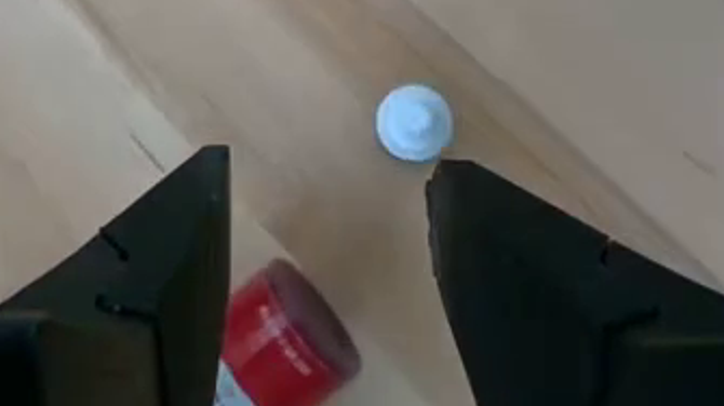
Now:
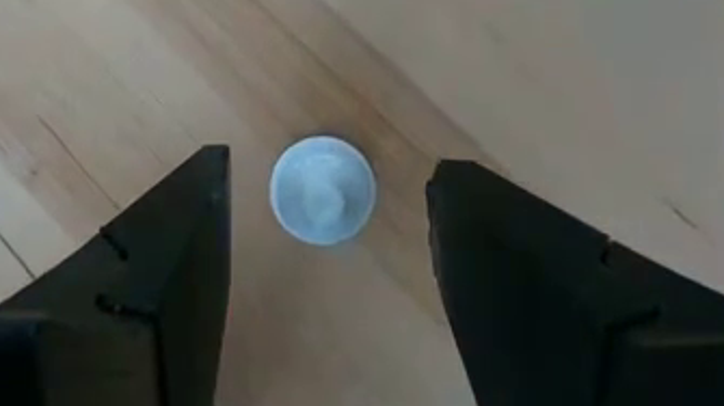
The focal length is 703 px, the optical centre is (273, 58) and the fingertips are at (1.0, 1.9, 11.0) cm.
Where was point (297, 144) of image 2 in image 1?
[395, 91]
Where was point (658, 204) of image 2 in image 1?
[680, 155]
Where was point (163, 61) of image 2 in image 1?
[288, 46]
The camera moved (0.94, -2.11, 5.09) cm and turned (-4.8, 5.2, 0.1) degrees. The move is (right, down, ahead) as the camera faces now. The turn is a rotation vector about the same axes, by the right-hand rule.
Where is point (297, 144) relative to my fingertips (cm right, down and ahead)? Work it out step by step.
Match in image 1: (395, 91)
Lens distortion: small
Corrected for the turn = (395, 91) rotated by (4.8, -5.2, -0.1) degrees = (330, 32)
Shift in y = 32 - 144 = -112 px
Pixels from centre = 32 - 58 = -26 px
Depth = (focal length · move down - pixels from centre · move ahead) / shift = (703 · (-2.11) - (-26) · 5.09) / (-112) = (-1483.33 - (-132.34)) / (-112) = -1350.99 / (-112) = 12.1 cm
Right of the camera = (x - centre x) · depth / focal length = (297 - 273) · 12.1 / 703 = 0.4 cm
Down from the camera = (y - centre y) · depth / focal length = (144 - 58) · 12.1 / 703 = 1.5 cm
Offset = (right, down, depth) - fingertips = (0.4, 1.5, 12.1) - (1.0, 1.9, 11.0) = (-0.6, -0.4, 1.1) cm
Between the fingers? maybe
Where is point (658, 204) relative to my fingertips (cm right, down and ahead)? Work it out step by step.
Match in image 1: (680, 155)
Lens distortion: small
Corrected for the turn = (680, 155) rotated by (4.8, -5.2, -0.1) degrees = (596, 92)
Shift in y = 92 - 204 = -112 px
Pixels from centre = 92 - 58 = 34 px
Depth = (focal length · move down - pixels from centre · move ahead) / shift = (703 · (-2.11) - 34 · 5.09) / (-112) = (-1483.33 - 173.06) / (-112) = -1656.39 / (-112) = 14.8 cm
Right of the camera = (x - centre x) · depth / focal length = (658 - 273) · 14.8 / 703 = 8.1 cm
Down from the camera = (y - centre y) · depth / focal length = (204 - 58) · 14.8 / 703 = 3.1 cm
Offset = (right, down, depth) - fingertips = (8.1, 3.1, 14.8) - (1.0, 1.9, 11.0) = (7.1, 1.2, 3.8) cm
Between the fingers? no
